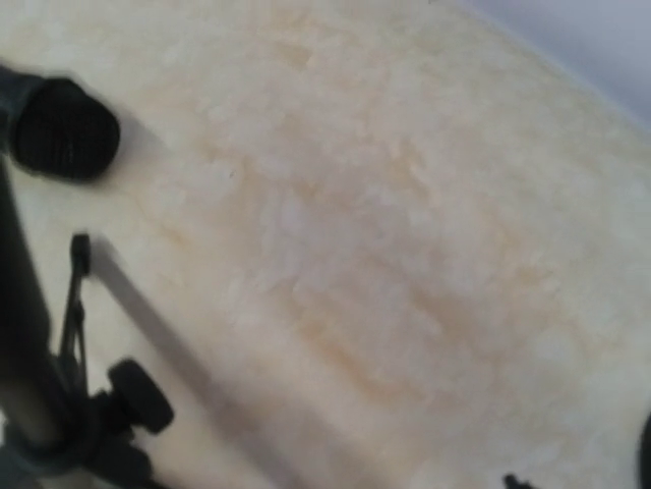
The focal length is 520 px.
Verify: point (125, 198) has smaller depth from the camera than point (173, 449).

no

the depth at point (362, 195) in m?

about 0.274 metres

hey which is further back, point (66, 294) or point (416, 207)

point (416, 207)

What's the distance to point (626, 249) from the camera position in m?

about 0.290 metres

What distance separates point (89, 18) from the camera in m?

about 0.329 metres

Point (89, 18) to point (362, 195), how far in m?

about 0.234 metres

